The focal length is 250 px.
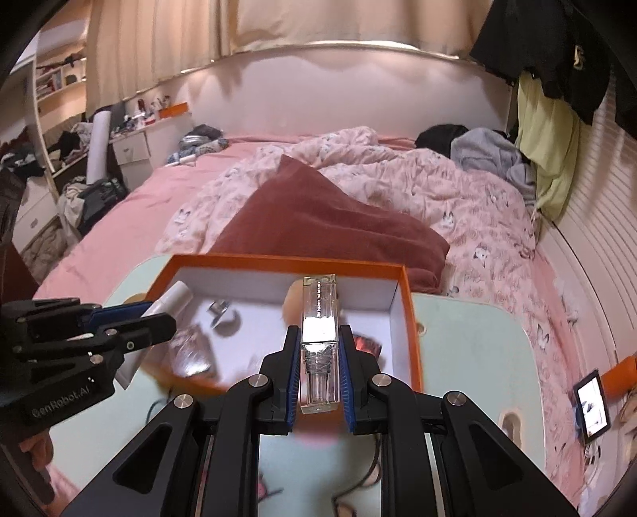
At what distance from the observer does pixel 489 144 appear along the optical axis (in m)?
0.722

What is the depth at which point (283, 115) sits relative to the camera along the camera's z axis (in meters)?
1.142

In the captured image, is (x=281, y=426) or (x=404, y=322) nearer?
(x=281, y=426)

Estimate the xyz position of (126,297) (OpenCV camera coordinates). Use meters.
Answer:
(-0.281, 0.040, 0.277)

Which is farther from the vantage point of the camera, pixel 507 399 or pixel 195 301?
pixel 195 301

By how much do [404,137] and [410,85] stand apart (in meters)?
0.289

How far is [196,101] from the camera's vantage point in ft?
3.709

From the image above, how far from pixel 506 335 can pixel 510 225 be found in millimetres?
572

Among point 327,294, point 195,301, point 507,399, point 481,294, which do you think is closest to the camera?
point 327,294

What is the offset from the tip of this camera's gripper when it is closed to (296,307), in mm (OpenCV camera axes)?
(-22, -2, 94)

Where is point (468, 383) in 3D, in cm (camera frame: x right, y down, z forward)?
(14.7, 11.1, 18.8)

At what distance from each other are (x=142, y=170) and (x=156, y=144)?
0.585 feet

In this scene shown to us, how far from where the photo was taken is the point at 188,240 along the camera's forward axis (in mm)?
532

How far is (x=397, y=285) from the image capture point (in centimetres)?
22.7

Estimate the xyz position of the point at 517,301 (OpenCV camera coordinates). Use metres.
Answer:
(0.429, 0.068, 0.398)

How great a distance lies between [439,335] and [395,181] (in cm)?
61.0

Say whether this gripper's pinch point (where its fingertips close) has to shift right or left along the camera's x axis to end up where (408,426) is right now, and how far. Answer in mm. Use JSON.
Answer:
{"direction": "right", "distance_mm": 24}

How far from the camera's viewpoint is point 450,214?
2.007 ft

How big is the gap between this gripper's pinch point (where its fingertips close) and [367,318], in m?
0.132

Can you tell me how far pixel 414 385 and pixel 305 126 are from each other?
4.386 feet

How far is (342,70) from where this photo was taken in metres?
0.898

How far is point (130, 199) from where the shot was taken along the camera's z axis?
869 millimetres

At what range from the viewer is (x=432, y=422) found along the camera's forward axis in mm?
62

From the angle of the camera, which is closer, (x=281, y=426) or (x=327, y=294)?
(x=281, y=426)

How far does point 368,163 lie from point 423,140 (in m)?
0.395

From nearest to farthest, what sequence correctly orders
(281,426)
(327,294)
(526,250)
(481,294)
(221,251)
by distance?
(281,426), (327,294), (221,251), (481,294), (526,250)

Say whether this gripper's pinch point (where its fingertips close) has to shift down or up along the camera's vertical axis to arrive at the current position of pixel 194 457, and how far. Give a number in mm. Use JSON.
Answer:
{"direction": "down", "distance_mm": 20}
